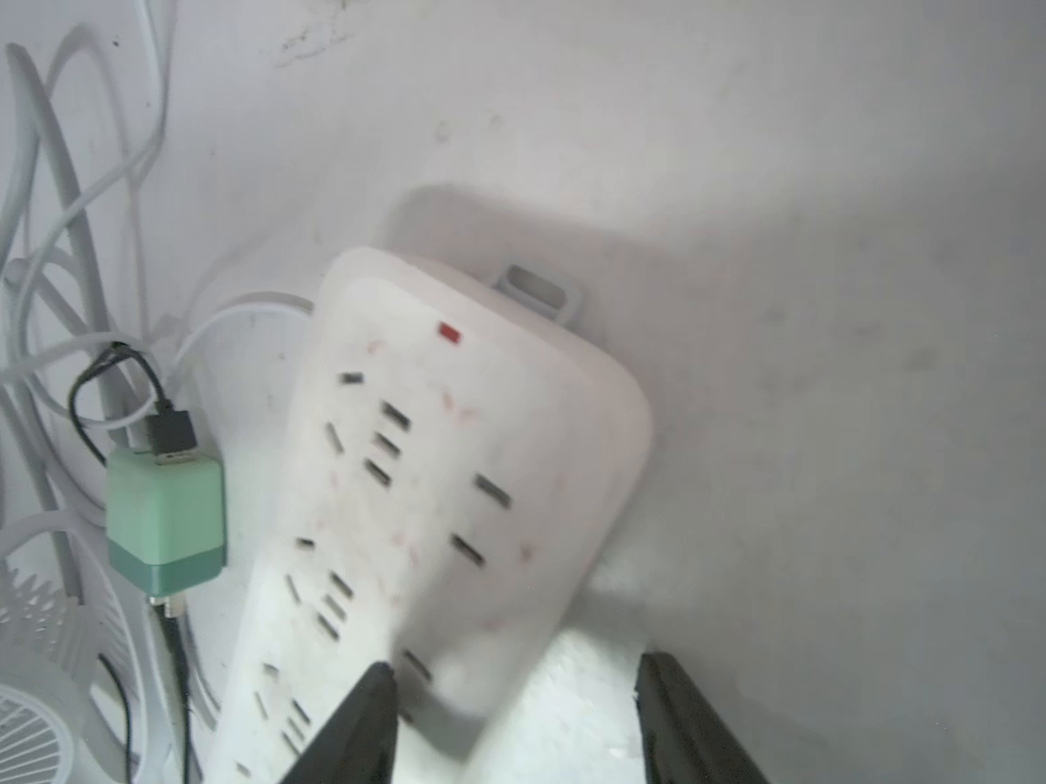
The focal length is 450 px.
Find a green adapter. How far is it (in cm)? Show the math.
Location: (165, 494)
Edges: (165, 457), (165, 596)
Size in pixels = 596 − 457 = 139 px
True size ≈ 4.7 cm
Distance from the camera = focal length × true size ÷ size in pixels = 450 × 4.7 ÷ 139 = 15.2 cm
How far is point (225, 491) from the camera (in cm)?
16.7
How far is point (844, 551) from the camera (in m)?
0.08
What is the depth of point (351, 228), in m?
0.12
